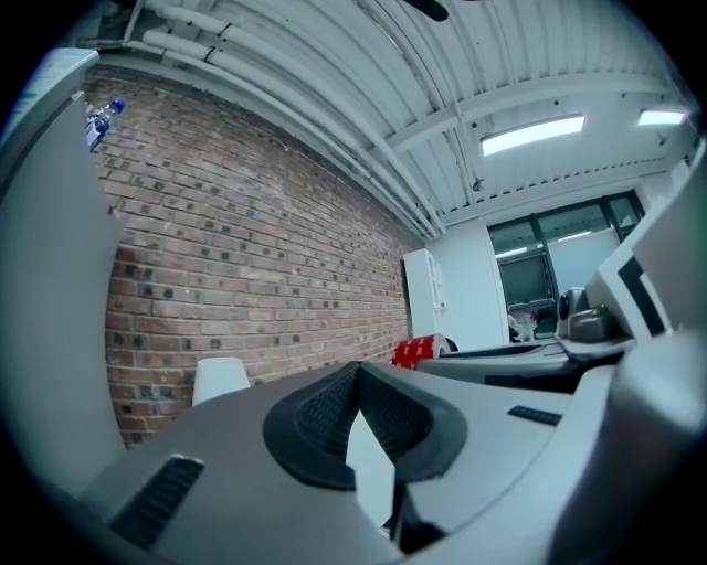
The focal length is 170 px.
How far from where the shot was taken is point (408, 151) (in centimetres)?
154.2

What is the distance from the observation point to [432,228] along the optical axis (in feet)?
8.20

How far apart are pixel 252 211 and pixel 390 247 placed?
1.42m

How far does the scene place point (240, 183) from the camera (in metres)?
0.67

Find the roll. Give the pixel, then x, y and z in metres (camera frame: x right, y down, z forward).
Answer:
(420, 351), at (0.054, 0.061, 0.130)

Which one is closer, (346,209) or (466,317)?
(346,209)

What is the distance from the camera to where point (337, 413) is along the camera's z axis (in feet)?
0.25

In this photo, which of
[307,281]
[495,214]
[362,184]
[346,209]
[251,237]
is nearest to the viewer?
[251,237]

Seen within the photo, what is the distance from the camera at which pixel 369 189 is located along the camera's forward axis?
1680 mm

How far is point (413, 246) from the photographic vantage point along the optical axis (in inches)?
97.61

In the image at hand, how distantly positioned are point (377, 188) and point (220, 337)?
177.6 cm

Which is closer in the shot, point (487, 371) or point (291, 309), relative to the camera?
point (487, 371)

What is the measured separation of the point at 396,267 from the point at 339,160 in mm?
1226

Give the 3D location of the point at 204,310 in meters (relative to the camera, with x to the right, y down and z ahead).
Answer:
(-0.567, 0.115, 0.496)

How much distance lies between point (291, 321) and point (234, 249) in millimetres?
422

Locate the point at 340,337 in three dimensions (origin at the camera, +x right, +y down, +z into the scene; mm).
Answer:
(-94, 356, 1007)

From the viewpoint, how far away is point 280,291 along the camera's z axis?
76.3 centimetres

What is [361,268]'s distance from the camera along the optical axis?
52.00 inches
